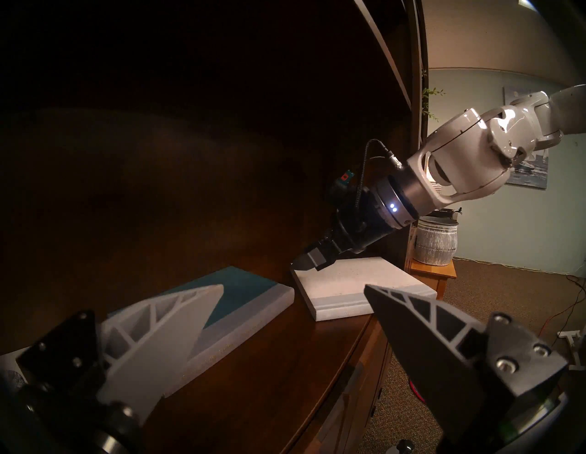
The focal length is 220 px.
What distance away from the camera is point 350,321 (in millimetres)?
344

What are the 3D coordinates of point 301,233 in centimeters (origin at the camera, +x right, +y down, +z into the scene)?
(3.1, 1.6, 70.3)

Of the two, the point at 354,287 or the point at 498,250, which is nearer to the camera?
the point at 354,287

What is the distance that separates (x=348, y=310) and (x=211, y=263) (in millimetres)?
266

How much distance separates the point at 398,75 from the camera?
326 mm

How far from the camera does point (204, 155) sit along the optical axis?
380mm

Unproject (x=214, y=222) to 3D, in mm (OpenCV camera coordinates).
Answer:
(-149, -10, 420)

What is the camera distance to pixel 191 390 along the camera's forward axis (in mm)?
210

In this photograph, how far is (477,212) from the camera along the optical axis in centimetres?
263.7

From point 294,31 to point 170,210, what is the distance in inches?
11.80

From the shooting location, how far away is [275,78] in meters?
0.348

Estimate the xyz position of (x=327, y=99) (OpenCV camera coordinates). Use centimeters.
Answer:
(7.5, -27.1, 44.6)

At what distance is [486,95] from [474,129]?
3.474 meters

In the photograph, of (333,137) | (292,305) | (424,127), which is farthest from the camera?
(424,127)

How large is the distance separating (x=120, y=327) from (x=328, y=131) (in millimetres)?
655

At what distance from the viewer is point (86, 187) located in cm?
23.6

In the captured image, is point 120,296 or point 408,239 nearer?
point 120,296

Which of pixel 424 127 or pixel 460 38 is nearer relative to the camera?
pixel 424 127

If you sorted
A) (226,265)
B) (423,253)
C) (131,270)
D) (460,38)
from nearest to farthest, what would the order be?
(131,270)
(226,265)
(423,253)
(460,38)

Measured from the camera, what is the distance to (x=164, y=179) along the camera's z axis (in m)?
0.326

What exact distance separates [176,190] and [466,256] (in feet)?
11.792

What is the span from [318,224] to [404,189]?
0.422 m

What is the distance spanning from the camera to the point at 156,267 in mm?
334
